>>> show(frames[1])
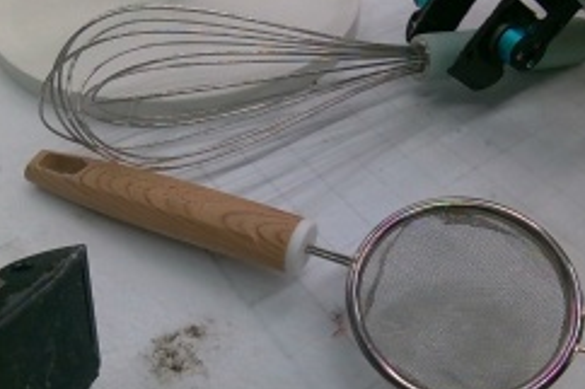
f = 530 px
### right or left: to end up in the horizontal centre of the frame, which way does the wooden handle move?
right

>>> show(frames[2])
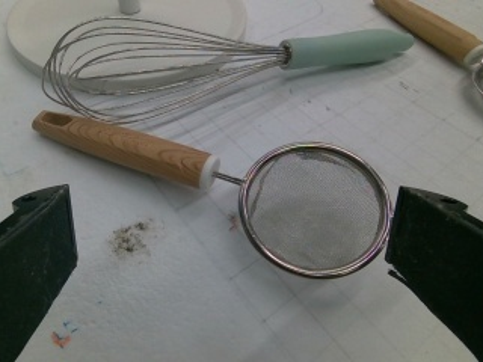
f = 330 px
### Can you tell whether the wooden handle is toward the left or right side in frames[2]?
left

